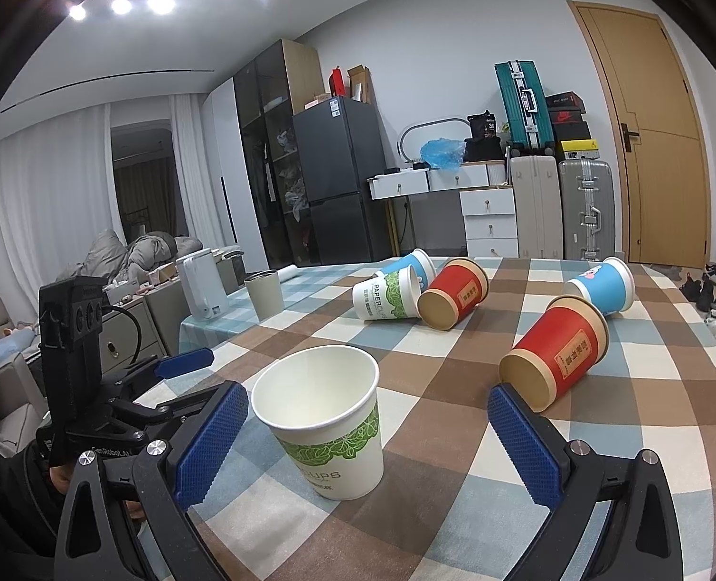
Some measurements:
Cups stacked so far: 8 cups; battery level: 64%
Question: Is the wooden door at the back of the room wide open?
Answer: No, the door is closed.

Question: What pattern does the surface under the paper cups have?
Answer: It has a checked pattern in brown, white and pale blue.

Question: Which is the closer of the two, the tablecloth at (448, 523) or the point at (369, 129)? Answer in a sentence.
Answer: The tablecloth at (448, 523) is the nearer one.

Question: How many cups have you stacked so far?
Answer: 8 cups

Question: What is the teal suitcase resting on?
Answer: The teal suitcase is resting on top of another, light-coloured suitcase.

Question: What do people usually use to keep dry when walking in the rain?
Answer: An umbrella or a raincoat

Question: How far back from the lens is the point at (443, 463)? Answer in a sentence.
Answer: The camera is 15.9cm from the point at (443, 463).

